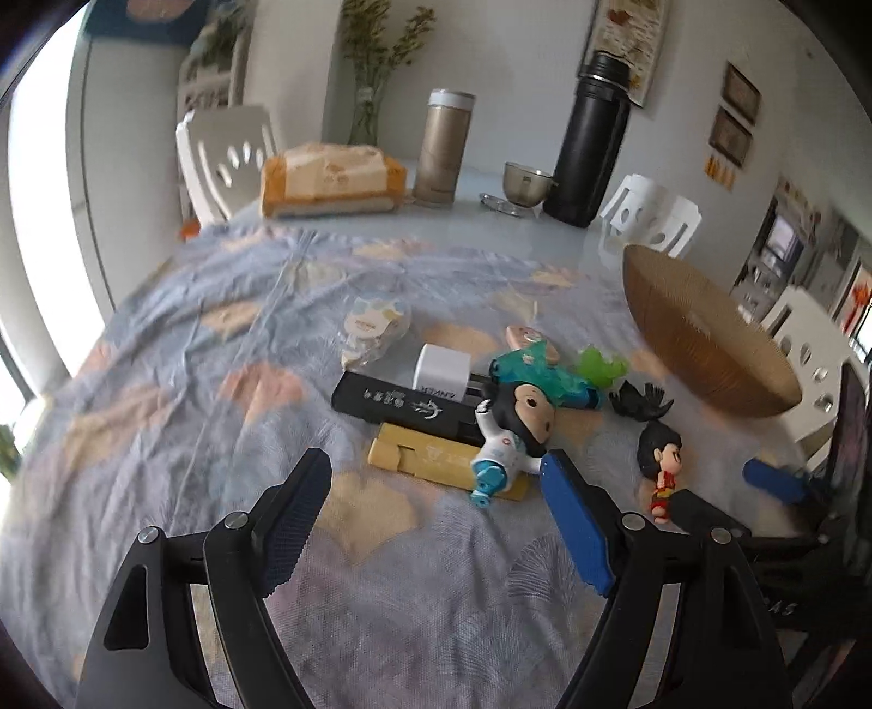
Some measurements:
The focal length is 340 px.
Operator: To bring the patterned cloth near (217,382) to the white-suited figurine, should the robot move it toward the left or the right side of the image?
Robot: right
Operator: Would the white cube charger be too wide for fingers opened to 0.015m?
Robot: yes
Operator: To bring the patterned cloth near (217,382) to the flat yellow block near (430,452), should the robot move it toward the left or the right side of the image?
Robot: right
